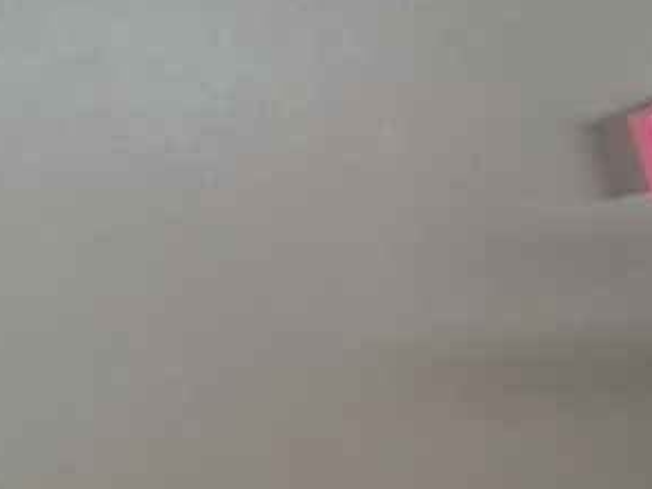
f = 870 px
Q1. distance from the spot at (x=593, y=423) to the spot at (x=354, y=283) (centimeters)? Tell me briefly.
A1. Straight line: 21.6 cm.

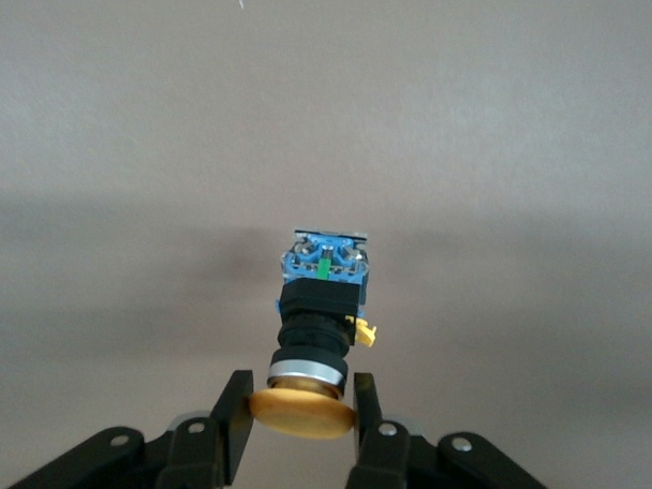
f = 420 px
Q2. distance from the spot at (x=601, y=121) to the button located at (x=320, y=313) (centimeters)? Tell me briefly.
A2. Straight line: 27.6 cm.

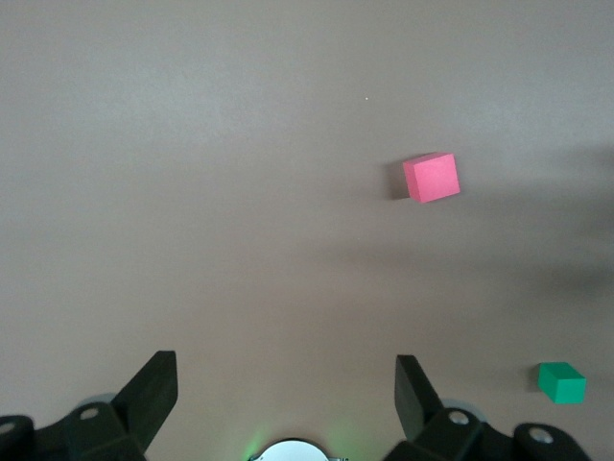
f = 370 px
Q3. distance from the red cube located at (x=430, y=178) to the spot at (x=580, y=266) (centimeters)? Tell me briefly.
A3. Straight line: 34.0 cm.

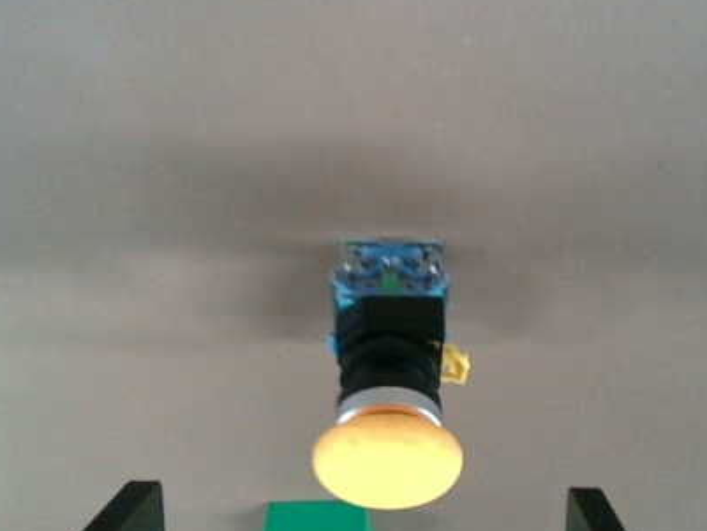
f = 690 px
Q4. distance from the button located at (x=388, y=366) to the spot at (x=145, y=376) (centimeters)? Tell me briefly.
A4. Straight line: 12.5 cm.

